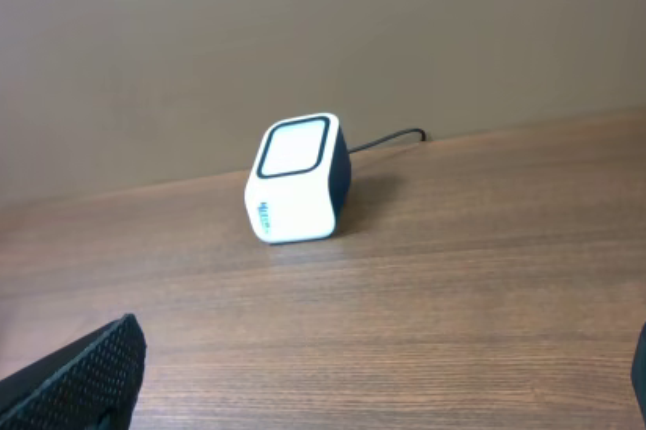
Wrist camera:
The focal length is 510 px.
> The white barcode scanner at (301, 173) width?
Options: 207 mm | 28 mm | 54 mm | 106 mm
106 mm
